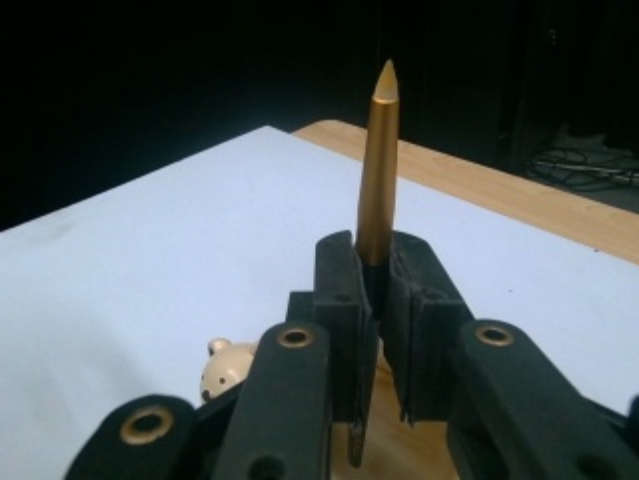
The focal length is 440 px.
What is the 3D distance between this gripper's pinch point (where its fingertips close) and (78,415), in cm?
21.7

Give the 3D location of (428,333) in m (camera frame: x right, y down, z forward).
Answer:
(0.019, 0.016, 0.075)

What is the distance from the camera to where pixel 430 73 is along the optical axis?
56.89 inches

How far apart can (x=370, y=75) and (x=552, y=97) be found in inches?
28.28

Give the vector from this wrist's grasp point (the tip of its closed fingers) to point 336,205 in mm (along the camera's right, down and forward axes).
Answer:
(4, -38, 283)

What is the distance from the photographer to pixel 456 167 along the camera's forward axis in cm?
46.3

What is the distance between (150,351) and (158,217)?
0.167 meters

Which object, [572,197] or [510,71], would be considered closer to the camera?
[572,197]

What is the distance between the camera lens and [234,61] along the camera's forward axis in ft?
3.593

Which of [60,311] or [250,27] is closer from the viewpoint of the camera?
[60,311]

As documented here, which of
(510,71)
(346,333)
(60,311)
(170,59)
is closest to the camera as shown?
(346,333)

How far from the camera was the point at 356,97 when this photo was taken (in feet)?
4.712

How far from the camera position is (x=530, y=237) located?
328 millimetres

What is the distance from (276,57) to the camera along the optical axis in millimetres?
1197

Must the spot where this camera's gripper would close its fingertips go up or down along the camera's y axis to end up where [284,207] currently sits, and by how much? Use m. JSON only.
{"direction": "up", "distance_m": 0.037}

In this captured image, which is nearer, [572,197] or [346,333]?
[346,333]

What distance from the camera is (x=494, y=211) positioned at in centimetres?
38.8

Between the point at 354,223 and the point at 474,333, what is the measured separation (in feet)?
0.983

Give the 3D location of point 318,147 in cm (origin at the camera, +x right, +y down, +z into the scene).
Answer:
(0.0, -10.7, 50.0)

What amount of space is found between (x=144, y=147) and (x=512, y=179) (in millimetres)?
821

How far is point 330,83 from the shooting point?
1.397 meters

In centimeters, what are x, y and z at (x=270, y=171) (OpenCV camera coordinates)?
(-5.1, -7.3, 46.2)

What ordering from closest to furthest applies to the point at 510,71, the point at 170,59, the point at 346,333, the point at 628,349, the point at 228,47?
the point at 346,333, the point at 628,349, the point at 170,59, the point at 228,47, the point at 510,71

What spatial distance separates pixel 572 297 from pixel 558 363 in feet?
0.191

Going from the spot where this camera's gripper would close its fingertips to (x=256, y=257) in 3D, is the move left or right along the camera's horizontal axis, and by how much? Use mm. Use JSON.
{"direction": "left", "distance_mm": 61}

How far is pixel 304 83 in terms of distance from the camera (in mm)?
1308

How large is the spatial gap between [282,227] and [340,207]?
56 millimetres
